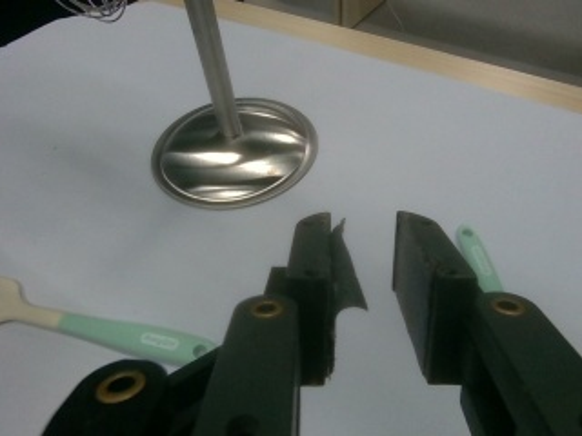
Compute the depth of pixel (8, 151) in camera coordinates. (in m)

0.388 m

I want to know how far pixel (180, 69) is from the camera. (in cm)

46.1 cm

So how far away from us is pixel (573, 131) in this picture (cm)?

34.6 cm

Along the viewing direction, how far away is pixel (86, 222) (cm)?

32.6 cm

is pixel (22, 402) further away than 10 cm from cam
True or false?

true

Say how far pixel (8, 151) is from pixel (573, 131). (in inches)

20.7 in

